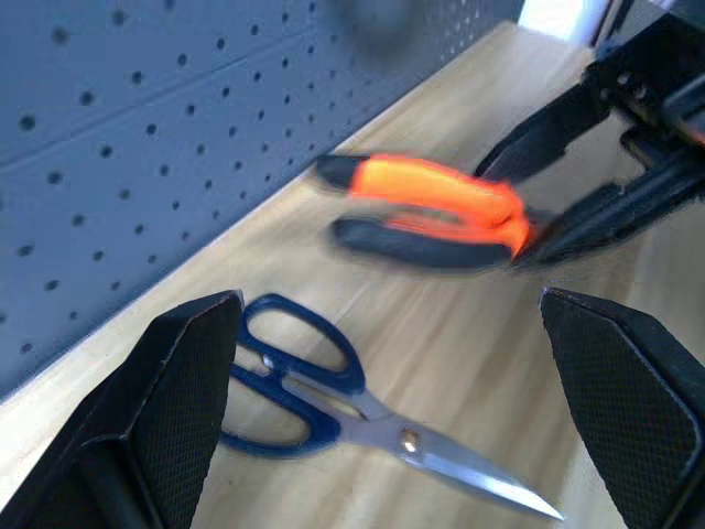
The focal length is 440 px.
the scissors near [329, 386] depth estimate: 8.5 inches
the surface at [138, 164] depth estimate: 8.5 inches
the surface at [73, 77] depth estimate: 6.8 inches
